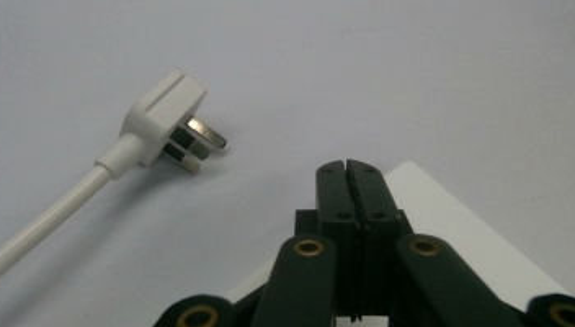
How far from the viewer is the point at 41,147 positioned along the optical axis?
0.557ft

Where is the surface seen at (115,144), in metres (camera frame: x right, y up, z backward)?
(-0.067, 0.007, -0.142)

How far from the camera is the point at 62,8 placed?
236mm

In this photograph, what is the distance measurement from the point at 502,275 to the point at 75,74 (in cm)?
22.6

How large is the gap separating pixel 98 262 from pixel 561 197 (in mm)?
220

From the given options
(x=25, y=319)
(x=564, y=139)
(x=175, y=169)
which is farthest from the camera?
(x=564, y=139)

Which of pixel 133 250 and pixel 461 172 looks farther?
pixel 461 172

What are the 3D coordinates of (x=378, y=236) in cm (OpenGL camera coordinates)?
(2.0, -1.6, -7.7)

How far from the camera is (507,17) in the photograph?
0.286 m

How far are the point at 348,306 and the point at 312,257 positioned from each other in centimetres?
2.0

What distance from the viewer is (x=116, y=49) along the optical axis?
0.217 m

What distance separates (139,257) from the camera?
5.58 inches

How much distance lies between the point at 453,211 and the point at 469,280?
84mm

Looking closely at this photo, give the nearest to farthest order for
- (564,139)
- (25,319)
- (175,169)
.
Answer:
1. (25,319)
2. (175,169)
3. (564,139)

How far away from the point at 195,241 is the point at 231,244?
1.5 cm

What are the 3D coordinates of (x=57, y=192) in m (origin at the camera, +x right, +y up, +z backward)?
(-0.098, -0.012, -0.156)

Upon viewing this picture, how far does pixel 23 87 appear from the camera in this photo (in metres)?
0.192

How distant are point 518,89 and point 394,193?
0.155m

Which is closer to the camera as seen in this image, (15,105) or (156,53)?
(15,105)

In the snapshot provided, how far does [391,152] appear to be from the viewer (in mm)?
185

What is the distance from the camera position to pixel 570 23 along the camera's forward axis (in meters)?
0.290

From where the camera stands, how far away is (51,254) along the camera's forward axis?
0.460 feet
